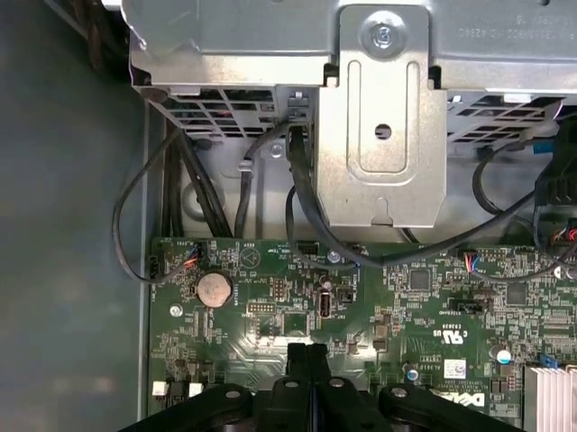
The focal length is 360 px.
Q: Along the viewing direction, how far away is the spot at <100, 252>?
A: It's about 6.4 in away.
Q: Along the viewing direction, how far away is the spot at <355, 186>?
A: It's about 5.2 in away.
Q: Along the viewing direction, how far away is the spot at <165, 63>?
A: It's about 5.4 in away.
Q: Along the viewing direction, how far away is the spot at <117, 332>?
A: It's about 7.2 in away.
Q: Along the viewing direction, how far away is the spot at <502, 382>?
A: It's about 8.3 in away.
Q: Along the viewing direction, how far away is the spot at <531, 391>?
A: It's about 8.1 in away.
